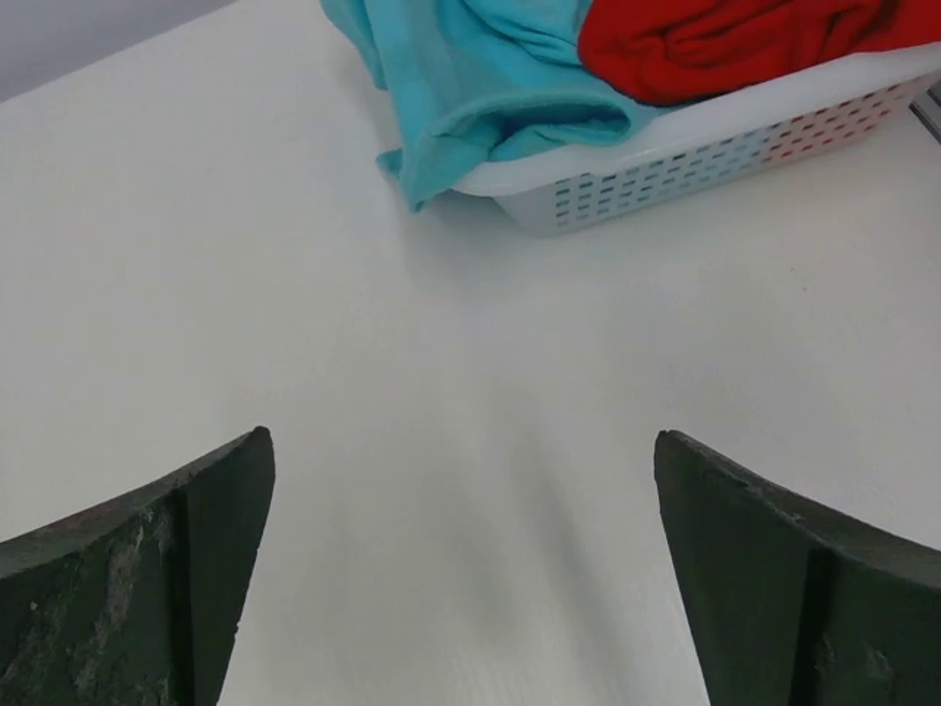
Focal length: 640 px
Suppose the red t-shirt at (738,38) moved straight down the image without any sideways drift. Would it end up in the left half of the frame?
no
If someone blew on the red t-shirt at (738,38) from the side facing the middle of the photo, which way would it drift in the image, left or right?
right
